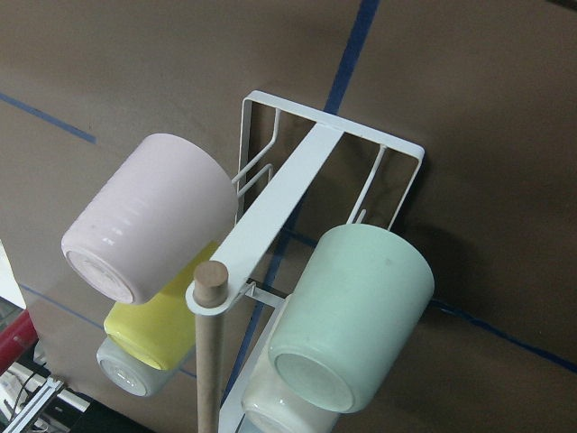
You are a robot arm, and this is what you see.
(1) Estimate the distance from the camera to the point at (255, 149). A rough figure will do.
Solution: It's about 0.34 meters away.
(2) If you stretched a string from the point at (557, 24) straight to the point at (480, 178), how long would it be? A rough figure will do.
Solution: Just about 0.10 meters.
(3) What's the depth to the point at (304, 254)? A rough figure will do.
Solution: It's about 0.40 meters away.
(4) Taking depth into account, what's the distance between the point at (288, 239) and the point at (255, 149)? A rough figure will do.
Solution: Roughly 0.10 meters in a straight line.
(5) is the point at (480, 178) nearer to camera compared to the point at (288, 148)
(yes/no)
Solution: Yes
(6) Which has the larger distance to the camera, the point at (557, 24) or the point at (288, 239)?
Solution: The point at (288, 239) is further away.
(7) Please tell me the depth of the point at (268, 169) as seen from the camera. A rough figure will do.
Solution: Depth: 0.32 meters.
